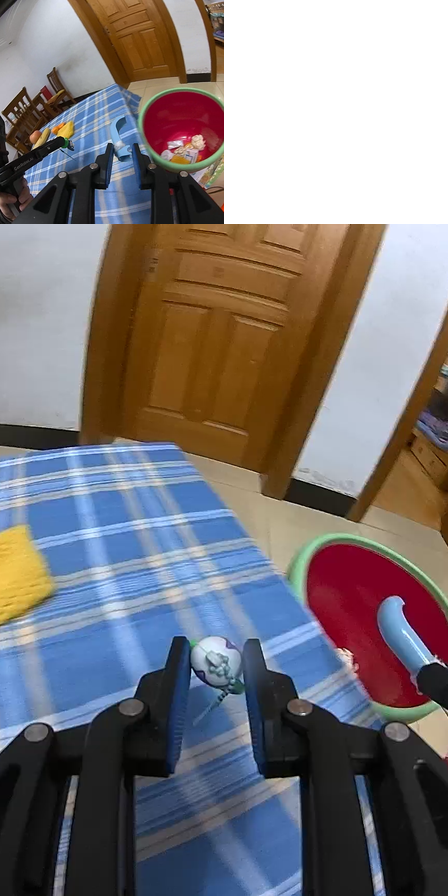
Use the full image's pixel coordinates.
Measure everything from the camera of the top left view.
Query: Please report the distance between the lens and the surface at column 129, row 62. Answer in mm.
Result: 1438 mm
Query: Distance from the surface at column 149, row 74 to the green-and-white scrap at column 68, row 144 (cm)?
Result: 153.6 cm
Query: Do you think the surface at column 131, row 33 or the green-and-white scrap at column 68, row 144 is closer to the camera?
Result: the green-and-white scrap at column 68, row 144
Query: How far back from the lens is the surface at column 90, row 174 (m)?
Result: 0.064 m
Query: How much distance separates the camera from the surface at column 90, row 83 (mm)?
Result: 1703 mm
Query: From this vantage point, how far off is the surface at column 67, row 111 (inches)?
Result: 20.4 in
